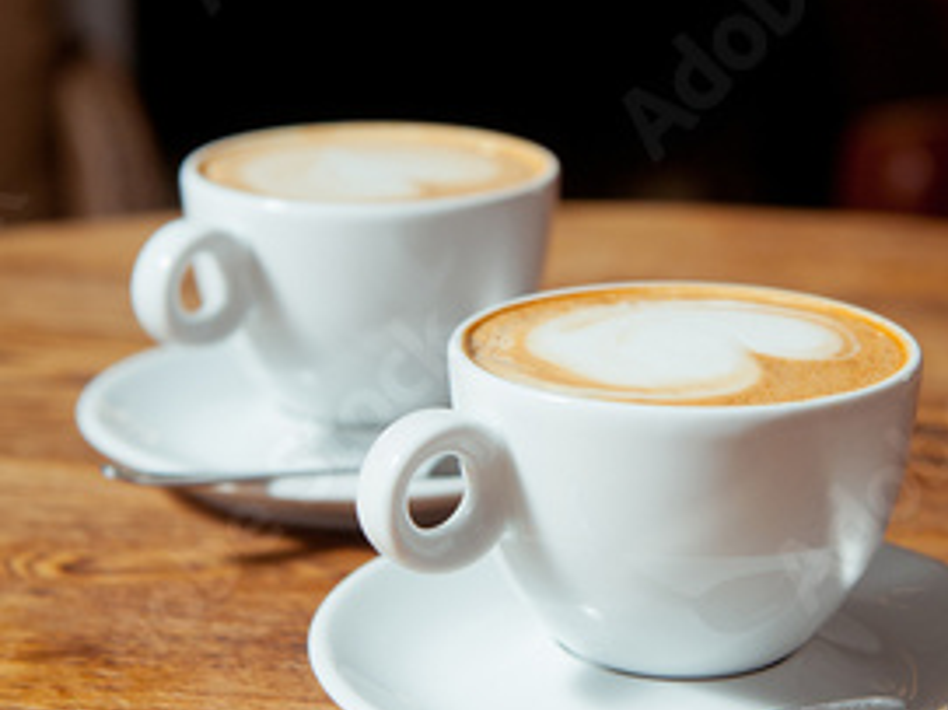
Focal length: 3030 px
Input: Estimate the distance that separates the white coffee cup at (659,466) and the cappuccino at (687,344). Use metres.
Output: approximately 0.050 metres
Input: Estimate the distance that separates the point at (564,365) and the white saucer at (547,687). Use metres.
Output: approximately 0.065 metres
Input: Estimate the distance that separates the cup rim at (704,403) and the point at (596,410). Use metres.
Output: approximately 0.025 metres
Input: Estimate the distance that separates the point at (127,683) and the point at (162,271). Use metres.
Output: approximately 0.122 metres
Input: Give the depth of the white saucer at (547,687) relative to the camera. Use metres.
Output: approximately 0.613 metres
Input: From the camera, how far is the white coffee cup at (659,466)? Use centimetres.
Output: approximately 58.4 centimetres
